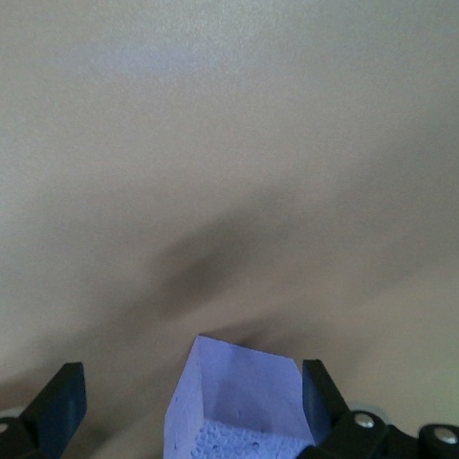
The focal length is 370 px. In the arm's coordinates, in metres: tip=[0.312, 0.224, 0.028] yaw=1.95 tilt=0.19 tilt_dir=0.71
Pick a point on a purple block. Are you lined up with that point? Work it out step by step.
Purple block: pixel (234, 406)
Where the gripper would land: (194, 320)
Gap right in the picture ≈ 0.017 m
Gap up in the picture ≈ -0.017 m
Picture right, in the arm's axes = (cos(yaw), sin(yaw)) = (cos(1.95), sin(1.95)) = (-0.370, 0.929)
Picture up, in the arm's axes = (-sin(yaw), cos(yaw)) = (-0.929, -0.370)
Move = gap right × picture right + gap up × picture up = 0.017 × (-0.370, 0.929) + (-0.017) × (-0.929, -0.370) = (0.010, 0.022) m
Target = tip + move = (0.312, 0.224) + (0.010, 0.022) = (0.322, 0.246) m
Length of the move = √(0.010² + 0.022²) = 0.024 m
Lined up (within 0.02 m)? 0.024 ≥ 0.02, so no
